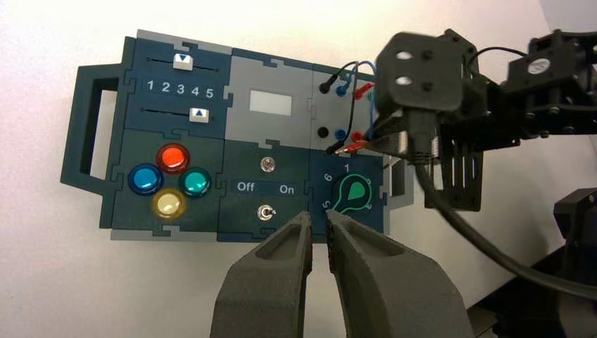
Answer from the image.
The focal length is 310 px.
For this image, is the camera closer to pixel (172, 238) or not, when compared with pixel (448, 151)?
no

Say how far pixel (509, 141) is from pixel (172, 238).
30.8 cm

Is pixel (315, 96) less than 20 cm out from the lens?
no

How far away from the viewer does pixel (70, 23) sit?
37.7 cm

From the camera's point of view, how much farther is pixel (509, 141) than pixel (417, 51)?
5.4 cm

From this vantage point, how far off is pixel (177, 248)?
38.4 cm

